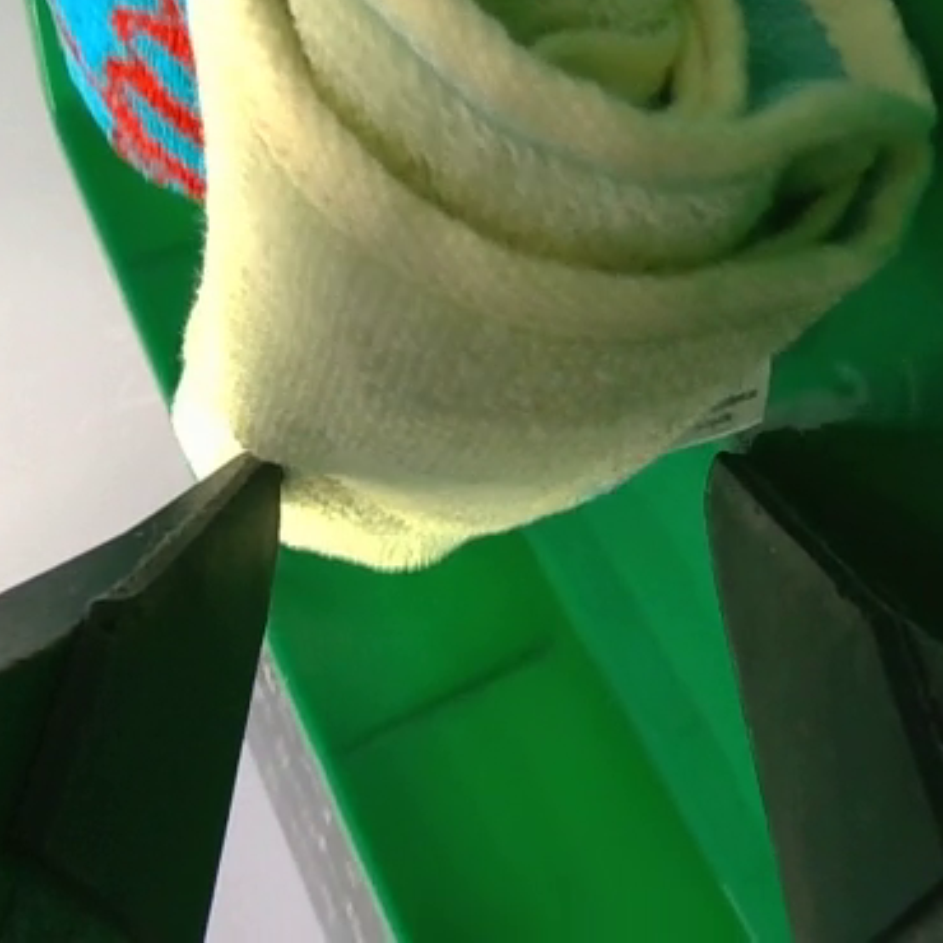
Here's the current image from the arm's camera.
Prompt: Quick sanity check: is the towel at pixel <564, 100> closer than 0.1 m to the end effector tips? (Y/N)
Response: Y

